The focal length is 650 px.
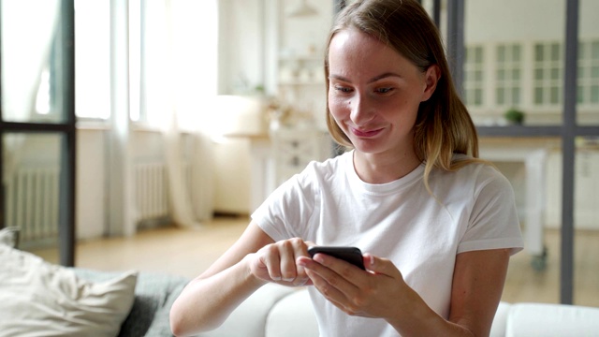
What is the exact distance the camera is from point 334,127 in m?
1.11

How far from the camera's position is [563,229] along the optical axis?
181 centimetres

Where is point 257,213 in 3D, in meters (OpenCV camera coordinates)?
(-0.07, 0.08, 1.08)

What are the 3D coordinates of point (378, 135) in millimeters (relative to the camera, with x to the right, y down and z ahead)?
(114, -48, 933)

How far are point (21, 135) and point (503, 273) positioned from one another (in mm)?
1839

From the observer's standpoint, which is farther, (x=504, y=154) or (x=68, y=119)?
(x=504, y=154)

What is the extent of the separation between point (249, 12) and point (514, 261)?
4668 millimetres

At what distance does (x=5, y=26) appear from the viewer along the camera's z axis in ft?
7.52

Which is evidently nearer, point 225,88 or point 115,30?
point 115,30

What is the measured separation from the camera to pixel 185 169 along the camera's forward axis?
635 cm

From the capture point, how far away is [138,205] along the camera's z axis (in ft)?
18.2

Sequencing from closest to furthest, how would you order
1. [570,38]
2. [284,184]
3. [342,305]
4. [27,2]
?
[342,305]
[284,184]
[570,38]
[27,2]

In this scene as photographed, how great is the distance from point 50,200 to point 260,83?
4.71 meters

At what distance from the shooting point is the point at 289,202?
1084 millimetres

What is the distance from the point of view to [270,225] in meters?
1.08

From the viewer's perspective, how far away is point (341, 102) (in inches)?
37.6

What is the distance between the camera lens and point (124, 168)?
5.29 metres

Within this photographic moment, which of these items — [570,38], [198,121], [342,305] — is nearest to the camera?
[342,305]

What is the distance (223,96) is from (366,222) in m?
5.56

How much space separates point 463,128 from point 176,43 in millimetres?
5338

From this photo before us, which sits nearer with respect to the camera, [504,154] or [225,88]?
[504,154]

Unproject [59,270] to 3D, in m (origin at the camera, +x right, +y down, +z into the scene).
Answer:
(-0.60, 0.25, 1.62)

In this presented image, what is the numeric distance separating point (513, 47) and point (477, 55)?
36cm
